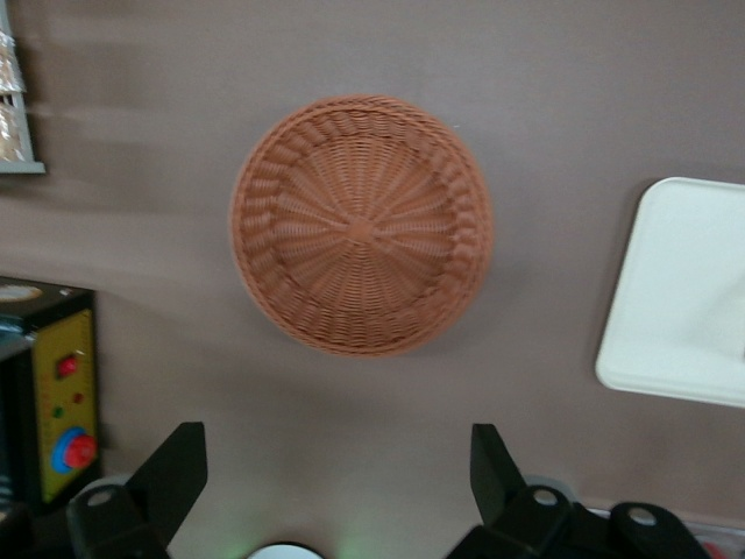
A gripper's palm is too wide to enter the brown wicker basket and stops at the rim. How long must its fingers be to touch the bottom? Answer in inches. 1.9 inches
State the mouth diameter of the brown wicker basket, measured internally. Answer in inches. 10.8 inches
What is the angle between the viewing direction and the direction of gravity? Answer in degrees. 15 degrees
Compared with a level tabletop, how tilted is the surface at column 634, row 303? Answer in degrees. 0 degrees
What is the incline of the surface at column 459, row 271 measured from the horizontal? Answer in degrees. 55 degrees
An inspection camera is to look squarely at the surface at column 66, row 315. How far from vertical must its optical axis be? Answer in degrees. 88 degrees
